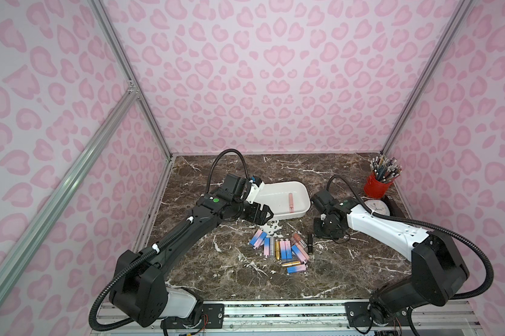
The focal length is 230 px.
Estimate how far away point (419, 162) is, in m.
1.02
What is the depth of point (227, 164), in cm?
119.9
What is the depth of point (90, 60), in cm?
73.8
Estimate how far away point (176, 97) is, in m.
1.02
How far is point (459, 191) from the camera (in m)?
0.81
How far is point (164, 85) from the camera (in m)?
0.97
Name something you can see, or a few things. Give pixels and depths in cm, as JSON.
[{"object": "pink blue lipstick", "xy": [259, 235], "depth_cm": 92.0}, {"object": "gold lipstick lying flat", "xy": [286, 264], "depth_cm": 85.5}, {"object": "gold glitter lipstick", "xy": [277, 242], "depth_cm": 90.9}, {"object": "bundle of pencils", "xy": [387, 168], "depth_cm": 92.4}, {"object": "pink blue lipstick", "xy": [285, 247], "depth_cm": 88.6}, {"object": "pink blue lipstick bottom", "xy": [300, 268], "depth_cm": 83.8}]
